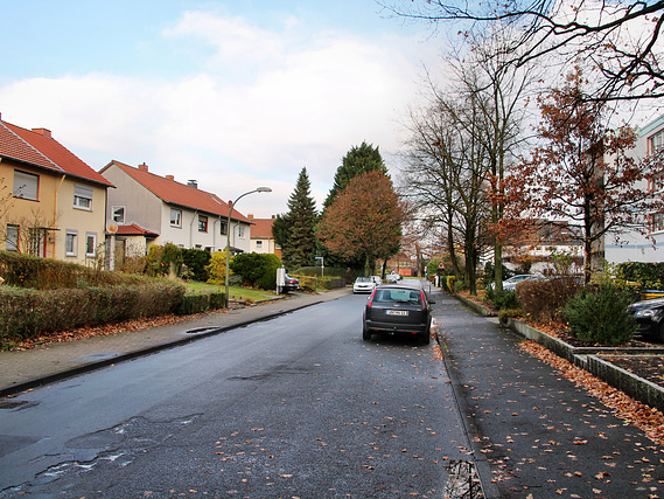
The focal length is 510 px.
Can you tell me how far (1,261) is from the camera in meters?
13.2

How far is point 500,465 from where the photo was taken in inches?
172

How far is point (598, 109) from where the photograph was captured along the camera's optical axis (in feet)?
24.0

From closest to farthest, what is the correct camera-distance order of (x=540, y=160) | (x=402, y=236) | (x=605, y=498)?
(x=605, y=498)
(x=540, y=160)
(x=402, y=236)

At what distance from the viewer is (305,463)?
439 centimetres

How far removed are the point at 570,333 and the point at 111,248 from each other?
1103 inches

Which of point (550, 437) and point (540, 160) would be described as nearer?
point (550, 437)

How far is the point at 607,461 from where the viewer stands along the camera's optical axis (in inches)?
173

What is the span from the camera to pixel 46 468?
422 cm

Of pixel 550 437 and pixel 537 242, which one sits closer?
pixel 550 437

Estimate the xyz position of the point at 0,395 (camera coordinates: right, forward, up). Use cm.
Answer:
(-434, 676, -191)

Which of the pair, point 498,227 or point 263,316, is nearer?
point 498,227

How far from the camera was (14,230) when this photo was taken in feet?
75.2

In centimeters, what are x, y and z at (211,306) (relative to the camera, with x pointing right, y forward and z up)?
(-481, 2047, -229)

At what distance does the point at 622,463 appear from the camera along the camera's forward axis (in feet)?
14.1

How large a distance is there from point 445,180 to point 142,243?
2069 centimetres

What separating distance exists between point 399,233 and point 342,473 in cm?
4987

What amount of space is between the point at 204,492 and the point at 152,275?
70.0ft

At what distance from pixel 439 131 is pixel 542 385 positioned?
23.5 meters

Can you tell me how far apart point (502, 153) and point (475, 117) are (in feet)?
8.54

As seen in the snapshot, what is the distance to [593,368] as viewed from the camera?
7.88 metres

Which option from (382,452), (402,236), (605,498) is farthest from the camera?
(402,236)

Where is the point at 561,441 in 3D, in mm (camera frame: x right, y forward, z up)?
(2258, 4948, -1879)
